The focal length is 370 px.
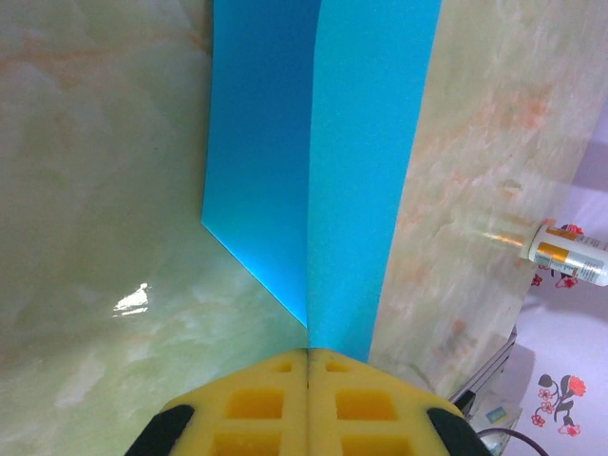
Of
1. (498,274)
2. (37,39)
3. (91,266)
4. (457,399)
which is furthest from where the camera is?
(457,399)

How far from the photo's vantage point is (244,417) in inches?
2.85

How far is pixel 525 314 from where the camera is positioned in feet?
2.115

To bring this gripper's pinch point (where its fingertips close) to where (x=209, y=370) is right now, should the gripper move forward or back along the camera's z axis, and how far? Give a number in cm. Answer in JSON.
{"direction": "forward", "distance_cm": 3.0}

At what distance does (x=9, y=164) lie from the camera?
0.069 m

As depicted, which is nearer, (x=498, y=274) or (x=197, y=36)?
(x=197, y=36)

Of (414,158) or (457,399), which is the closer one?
(414,158)

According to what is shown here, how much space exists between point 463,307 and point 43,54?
34.0cm

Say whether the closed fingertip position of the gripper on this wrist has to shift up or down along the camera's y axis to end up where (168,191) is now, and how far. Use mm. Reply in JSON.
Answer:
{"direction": "up", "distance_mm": 39}

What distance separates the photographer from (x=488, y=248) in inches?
12.87

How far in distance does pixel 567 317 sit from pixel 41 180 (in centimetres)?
73.2

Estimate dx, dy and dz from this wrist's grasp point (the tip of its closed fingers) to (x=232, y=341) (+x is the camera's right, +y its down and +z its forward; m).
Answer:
(-0.026, 0.010, 0.034)

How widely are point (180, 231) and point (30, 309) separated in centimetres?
3.7

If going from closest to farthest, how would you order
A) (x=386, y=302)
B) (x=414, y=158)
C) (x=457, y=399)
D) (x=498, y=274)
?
(x=414, y=158) → (x=386, y=302) → (x=498, y=274) → (x=457, y=399)

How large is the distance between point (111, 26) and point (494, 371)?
0.691 metres

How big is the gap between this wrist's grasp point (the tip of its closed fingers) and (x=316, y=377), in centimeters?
2.1

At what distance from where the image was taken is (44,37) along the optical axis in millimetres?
66

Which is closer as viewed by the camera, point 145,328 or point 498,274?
point 145,328

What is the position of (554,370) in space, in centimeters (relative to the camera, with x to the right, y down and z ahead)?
(42.1, 23.9, 62.1)

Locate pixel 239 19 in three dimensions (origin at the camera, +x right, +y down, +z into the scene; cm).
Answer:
(-1.5, -4.8, 8.5)

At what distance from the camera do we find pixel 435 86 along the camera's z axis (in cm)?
16.9

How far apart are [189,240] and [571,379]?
730 mm

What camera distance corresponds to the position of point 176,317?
10.8cm

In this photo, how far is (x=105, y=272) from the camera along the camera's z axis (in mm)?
89

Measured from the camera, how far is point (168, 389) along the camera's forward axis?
0.115 metres

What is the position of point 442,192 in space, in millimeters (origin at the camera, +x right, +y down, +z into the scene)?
(79, -20, 214)
